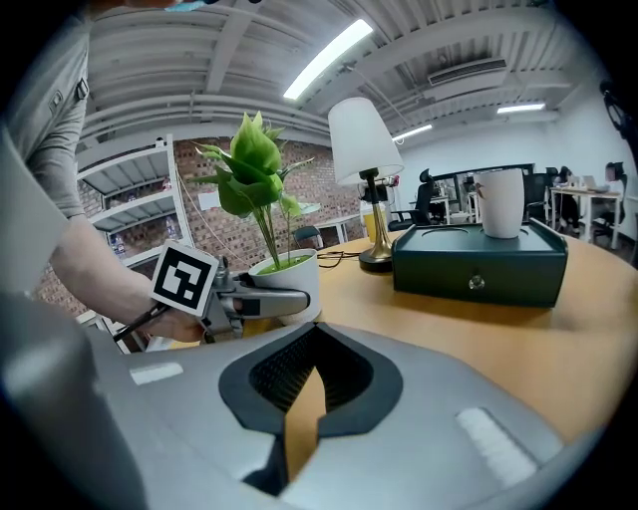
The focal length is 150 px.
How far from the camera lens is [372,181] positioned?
308mm

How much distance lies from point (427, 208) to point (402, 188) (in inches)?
119.97

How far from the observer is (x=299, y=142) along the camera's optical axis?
246.3 centimetres

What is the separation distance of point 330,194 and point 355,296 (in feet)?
9.850

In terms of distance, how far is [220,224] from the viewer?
1730 millimetres

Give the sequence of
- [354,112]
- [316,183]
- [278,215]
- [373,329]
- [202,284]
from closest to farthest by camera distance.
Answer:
[202,284] < [373,329] < [354,112] < [278,215] < [316,183]

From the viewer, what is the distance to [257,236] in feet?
6.775

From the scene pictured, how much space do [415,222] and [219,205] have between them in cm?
253.9

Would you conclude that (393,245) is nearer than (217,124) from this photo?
Yes

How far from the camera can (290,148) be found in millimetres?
2355

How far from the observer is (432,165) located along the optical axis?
10.978 ft

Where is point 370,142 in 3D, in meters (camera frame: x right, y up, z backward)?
(0.104, 0.202, -0.241)

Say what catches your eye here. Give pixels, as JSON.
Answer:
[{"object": "pot", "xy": [290, 274]}]

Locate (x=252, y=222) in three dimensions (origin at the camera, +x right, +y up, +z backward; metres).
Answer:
(-0.869, 0.386, -2.011)

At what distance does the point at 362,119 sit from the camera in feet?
0.778

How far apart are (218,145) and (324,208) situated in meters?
2.060

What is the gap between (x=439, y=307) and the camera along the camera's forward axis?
16.1 centimetres

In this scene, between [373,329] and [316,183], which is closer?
[373,329]
